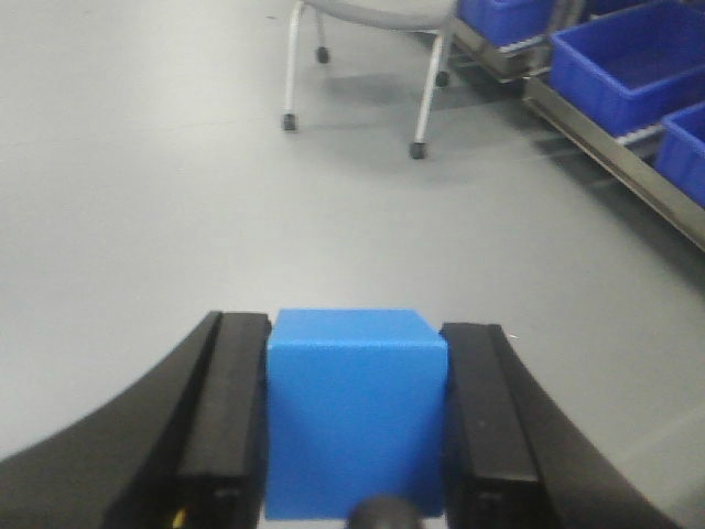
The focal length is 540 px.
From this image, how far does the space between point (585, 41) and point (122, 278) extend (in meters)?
1.377

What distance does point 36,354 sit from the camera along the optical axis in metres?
1.123

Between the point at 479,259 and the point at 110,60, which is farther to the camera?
the point at 110,60

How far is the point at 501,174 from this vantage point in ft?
5.447

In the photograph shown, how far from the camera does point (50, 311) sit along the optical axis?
1197 millimetres

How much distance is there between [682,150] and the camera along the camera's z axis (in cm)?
129.3

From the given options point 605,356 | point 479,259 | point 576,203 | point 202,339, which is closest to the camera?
point 202,339

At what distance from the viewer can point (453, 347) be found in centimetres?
10.8

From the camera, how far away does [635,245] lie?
4.885 ft

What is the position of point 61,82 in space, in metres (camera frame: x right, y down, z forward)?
(-0.907, -0.519, 1.796)

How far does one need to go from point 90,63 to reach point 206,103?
0.458 meters

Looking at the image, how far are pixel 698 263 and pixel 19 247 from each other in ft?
5.632

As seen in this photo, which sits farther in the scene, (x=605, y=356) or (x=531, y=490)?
(x=605, y=356)

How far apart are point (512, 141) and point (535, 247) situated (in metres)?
0.458

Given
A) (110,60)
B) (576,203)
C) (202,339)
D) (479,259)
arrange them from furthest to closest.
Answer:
(110,60)
(576,203)
(479,259)
(202,339)

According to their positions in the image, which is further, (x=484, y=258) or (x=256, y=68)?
(x=256, y=68)

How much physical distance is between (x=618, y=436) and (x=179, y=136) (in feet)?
4.561

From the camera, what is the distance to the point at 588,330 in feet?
4.231

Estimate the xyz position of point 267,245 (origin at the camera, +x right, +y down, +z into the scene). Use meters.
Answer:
(-0.185, 0.011, 1.401)

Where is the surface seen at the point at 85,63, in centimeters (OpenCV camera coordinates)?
(-87.2, -61.1, 189.1)

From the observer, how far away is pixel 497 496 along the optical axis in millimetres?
77

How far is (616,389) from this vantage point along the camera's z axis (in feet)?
3.886
